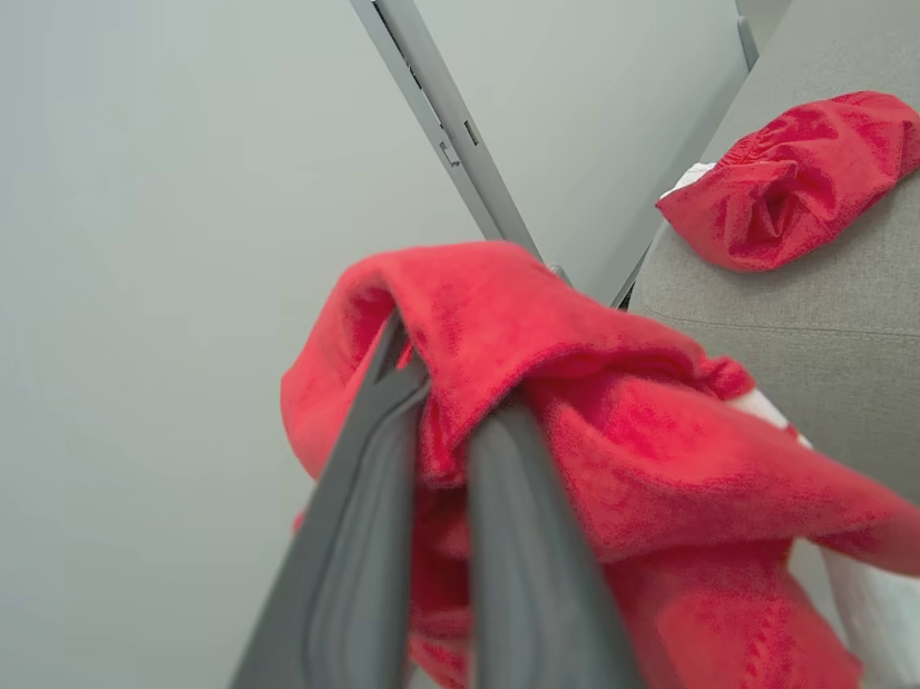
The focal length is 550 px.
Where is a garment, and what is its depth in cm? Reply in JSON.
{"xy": [805, 173], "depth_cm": 43.0}
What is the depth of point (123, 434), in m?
0.503
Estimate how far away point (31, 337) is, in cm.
44.5
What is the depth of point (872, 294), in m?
0.392
